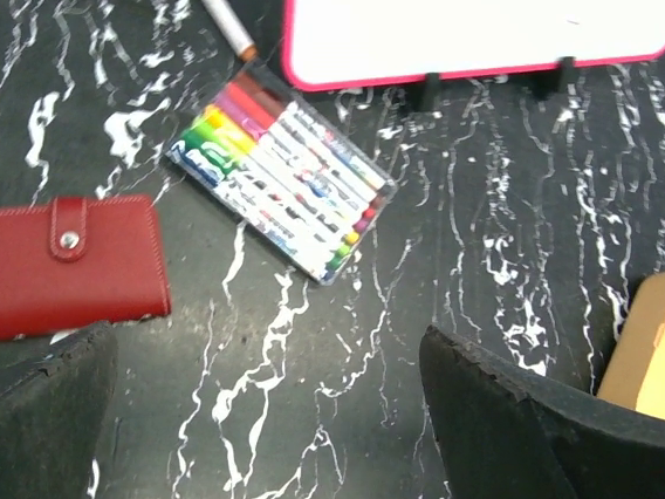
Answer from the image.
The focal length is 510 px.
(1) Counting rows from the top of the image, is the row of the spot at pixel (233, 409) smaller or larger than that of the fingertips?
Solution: larger
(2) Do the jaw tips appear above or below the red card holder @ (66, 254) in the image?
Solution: below
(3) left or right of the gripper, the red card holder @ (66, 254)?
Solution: left
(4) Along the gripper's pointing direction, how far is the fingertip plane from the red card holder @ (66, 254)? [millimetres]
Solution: approximately 114 millimetres
